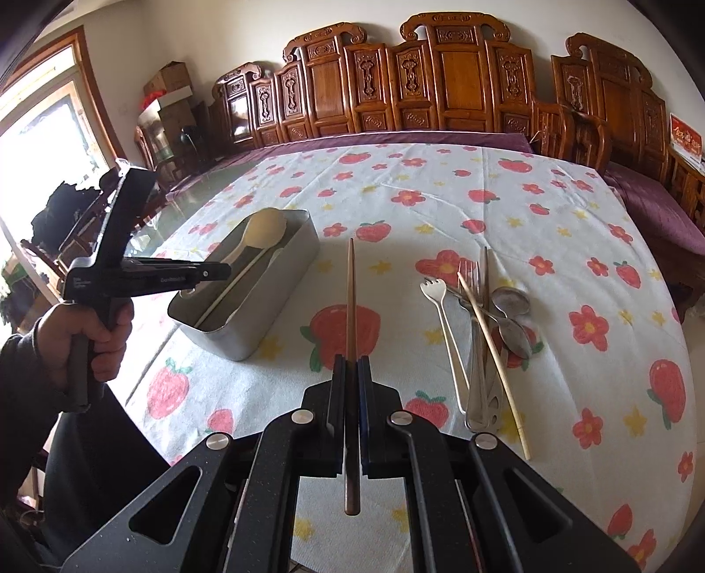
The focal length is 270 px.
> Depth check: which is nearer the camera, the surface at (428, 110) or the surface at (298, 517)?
The surface at (298, 517)
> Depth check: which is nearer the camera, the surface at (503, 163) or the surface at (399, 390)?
The surface at (399, 390)
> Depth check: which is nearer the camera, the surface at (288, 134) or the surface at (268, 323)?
The surface at (268, 323)
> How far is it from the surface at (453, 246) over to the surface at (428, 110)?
1.103 meters
